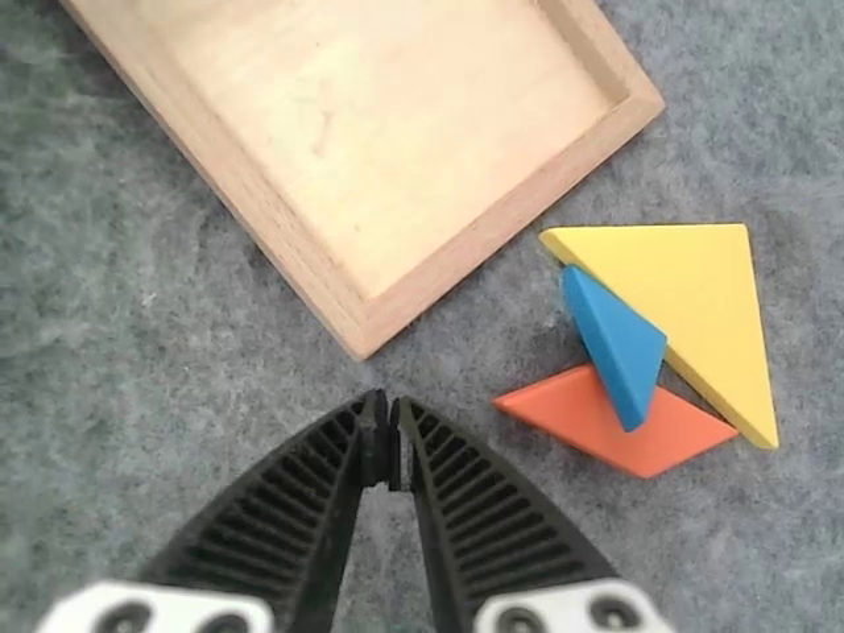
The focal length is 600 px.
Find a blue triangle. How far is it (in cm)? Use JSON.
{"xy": [613, 344], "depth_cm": 15.8}
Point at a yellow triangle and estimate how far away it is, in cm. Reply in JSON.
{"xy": [691, 310], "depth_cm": 17.4}
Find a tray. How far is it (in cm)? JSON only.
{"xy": [383, 132], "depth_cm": 16.1}
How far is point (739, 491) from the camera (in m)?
0.180
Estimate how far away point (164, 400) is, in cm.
13.9
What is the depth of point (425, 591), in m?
0.149
